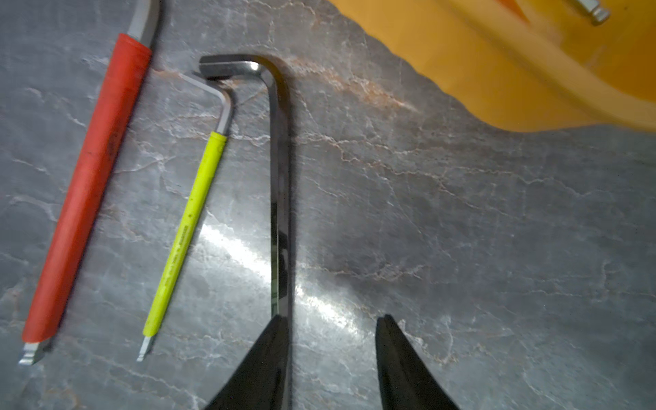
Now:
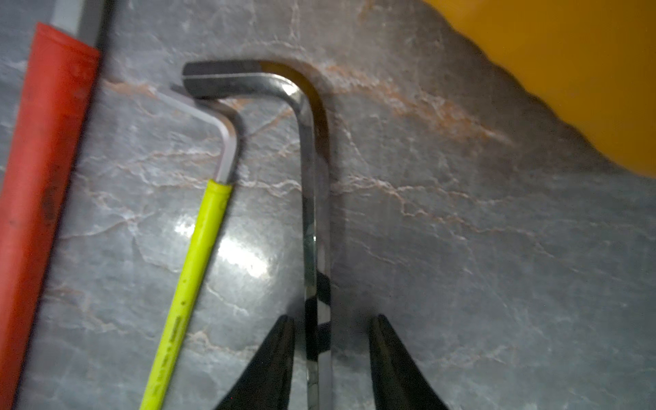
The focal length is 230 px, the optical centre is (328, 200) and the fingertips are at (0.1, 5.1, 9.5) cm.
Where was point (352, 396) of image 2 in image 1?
[307, 301]
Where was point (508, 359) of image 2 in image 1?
[425, 276]
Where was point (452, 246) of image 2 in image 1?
[378, 184]
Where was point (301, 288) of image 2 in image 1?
[269, 210]
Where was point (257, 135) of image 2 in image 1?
[244, 104]
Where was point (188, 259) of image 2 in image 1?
[195, 184]
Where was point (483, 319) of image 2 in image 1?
[404, 242]
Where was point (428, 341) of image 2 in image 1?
[363, 258]
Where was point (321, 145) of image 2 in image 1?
[282, 105]
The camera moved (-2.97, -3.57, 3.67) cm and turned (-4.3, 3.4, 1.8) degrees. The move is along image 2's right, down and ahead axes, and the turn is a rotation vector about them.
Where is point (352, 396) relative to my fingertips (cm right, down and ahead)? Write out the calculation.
Same point in image 1: (307, 301)
Lens distortion: small
With the camera's turn undone = (307, 301) rotated by (4.3, -3.4, -1.8) degrees = (297, 282)
Shift in y = 282 − 396 = -114 px
Pixels from centre = 282 − 200 = 82 px
Depth = (focal length × move down − pixels from centre × move ahead) / shift = (230 × (-3.57) − 82 × 3.67) / (-114) = (-821.1 − 300.94) / (-114) = -1122.04 / (-114) = 9.8 cm
Right of the camera ≈ 1.0 cm
Down from the camera ≈ 7.8 cm
From the fingertips = (right, down, depth) − fingertips = (1.0, 7.8, 9.8) − (0.1, 5.1, 9.5) = (0.9, 2.7, 0.3) cm
Between the fingers? no
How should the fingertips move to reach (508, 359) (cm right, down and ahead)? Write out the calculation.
Same point in image 1: (425, 276)
Lens distortion: small
With the camera's turn undone = (425, 276) rotated by (4.3, -3.4, -1.8) degrees = (409, 253)
Shift in y = 253 − 359 = -106 px
Pixels from centre = 253 − 200 = 53 px
Depth = (focal length × move down − pixels from centre × move ahead) / shift = (230 × (-3.57) − 53 × 3.67) / (-106) = (-821.1 − 194.51) / (-106) = -1015.61 / (-106) = 9.6 cm
Right of the camera ≈ 7.5 cm
Down from the camera ≈ 6.2 cm
From the fingertips = (right, down, depth) − fingertips = (7.5, 6.2, 9.6) − (0.1, 5.1, 9.5) = (7.4, 1.1, 0.1) cm
Between the fingers? no
